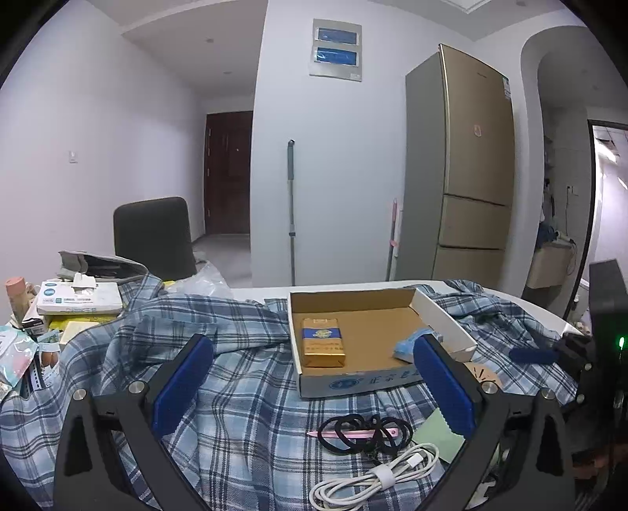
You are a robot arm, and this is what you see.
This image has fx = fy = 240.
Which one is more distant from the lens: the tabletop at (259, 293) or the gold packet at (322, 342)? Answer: tabletop
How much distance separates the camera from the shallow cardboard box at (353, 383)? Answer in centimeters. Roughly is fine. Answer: 23
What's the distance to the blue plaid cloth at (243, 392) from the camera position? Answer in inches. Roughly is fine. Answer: 9
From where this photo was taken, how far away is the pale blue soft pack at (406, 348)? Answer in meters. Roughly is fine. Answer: 0.29
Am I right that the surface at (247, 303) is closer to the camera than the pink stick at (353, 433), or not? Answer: no
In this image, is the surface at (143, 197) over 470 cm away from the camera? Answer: no
